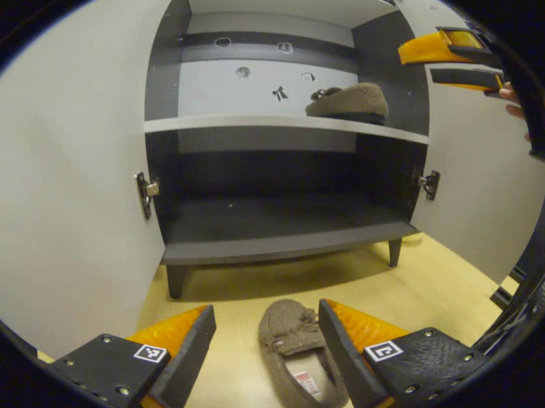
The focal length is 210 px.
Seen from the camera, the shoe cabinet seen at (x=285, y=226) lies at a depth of 0.357 meters.
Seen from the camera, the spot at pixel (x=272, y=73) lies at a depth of 0.446 meters.
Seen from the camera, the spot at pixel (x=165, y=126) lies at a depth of 0.224 meters.
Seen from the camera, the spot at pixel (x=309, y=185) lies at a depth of 0.557 meters.
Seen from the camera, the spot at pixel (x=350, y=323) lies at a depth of 0.104 meters.
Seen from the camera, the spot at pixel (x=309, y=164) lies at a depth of 0.537 meters.
